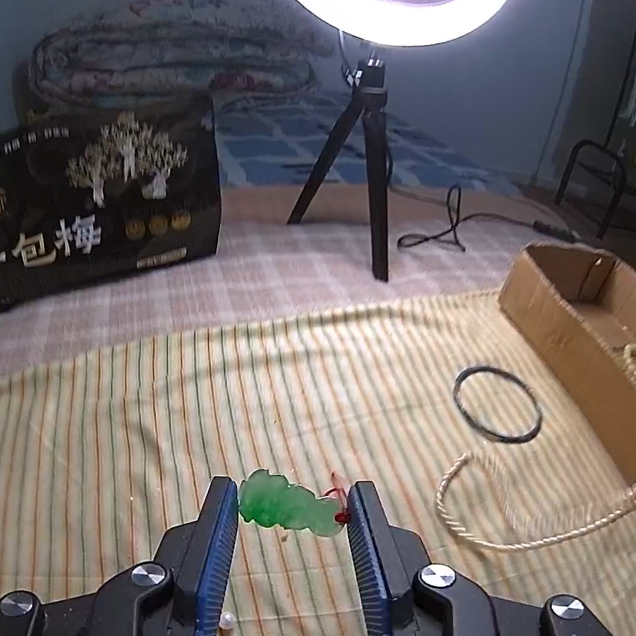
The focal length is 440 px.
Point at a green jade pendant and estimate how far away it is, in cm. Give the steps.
Location: (284, 512)
Edges: (284, 530), (297, 484)
Size in the image = √((297 − 284)² + (530 − 484)²) = 48 px
True size ≈ 1.3 cm
Distance = focal length × true size / size in the image = 440 × 1.3 / 48 = 11.9 cm
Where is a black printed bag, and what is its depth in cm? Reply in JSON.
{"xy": [81, 209], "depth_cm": 30.5}
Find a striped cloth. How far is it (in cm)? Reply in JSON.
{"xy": [2, 502], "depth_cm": 19.9}
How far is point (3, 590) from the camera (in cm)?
16.6
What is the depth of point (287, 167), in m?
0.63
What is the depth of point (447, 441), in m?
0.26
